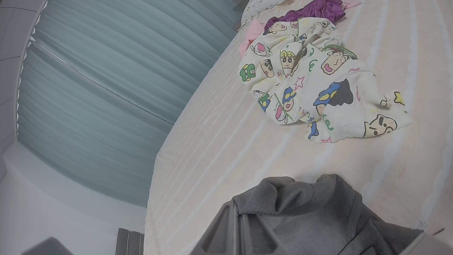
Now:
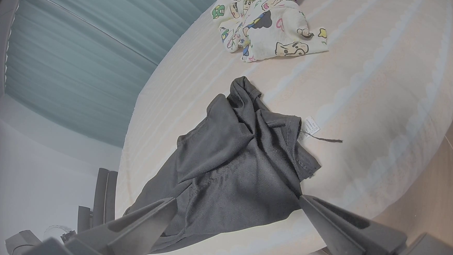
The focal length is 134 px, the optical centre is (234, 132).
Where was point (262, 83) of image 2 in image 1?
[352, 176]
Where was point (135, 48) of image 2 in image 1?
[149, 109]
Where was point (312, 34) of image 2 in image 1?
[390, 102]
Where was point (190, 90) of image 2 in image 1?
[234, 172]
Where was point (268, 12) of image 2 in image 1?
[346, 82]
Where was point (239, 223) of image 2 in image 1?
out of view
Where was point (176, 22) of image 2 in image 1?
[186, 80]
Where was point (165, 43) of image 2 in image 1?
[178, 102]
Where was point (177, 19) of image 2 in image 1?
[186, 77]
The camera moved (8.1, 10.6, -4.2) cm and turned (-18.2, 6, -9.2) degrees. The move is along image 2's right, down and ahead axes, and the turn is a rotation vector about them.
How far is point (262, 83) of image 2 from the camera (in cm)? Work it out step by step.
In image 1: (352, 176)
Lens distortion: too large to triangulate
Depth ≈ 19.9 cm
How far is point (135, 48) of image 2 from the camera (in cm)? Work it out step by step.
In image 1: (149, 109)
Lens distortion: too large to triangulate
Depth ≈ 112.6 cm
